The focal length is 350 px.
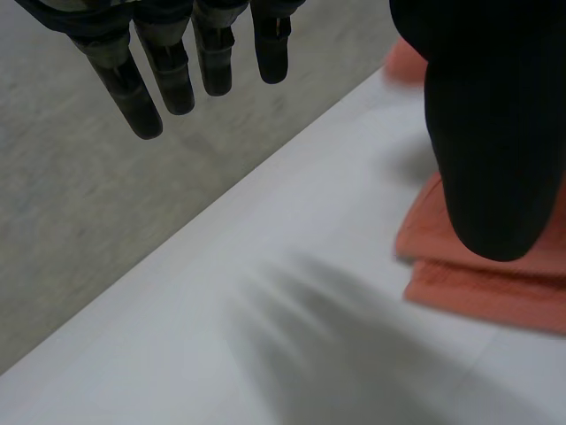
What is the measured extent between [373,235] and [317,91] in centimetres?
51.4

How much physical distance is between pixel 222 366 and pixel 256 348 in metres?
0.030

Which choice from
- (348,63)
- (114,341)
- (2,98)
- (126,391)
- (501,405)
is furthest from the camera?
(348,63)

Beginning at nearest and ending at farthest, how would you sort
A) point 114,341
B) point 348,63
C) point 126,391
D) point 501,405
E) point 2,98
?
point 501,405
point 126,391
point 114,341
point 2,98
point 348,63

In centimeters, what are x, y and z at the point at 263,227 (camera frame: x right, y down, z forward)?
(-2.5, 1.4, 42.3)

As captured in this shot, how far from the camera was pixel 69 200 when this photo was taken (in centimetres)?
54.4

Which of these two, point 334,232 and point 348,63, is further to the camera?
point 348,63

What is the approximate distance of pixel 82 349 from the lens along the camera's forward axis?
0.429 meters

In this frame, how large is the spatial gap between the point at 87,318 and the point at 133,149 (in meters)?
0.276

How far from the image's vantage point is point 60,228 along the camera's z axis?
0.544 m

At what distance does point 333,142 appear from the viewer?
529 millimetres

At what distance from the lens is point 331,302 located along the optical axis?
0.253 metres

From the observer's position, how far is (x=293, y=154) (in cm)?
60.3

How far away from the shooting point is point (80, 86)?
1.733 ft

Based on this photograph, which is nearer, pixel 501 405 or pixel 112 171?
pixel 501 405

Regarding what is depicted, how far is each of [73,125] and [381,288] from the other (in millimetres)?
525

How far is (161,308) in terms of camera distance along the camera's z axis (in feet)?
1.305

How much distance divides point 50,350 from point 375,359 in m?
0.502

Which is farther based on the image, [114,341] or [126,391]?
[114,341]

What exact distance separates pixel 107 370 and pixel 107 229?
0.943 feet

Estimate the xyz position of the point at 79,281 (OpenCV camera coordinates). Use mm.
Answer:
(-337, 108, 567)

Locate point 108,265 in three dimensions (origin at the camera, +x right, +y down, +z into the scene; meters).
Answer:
(-0.297, 0.084, 0.584)

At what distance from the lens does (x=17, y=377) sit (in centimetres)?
48.7
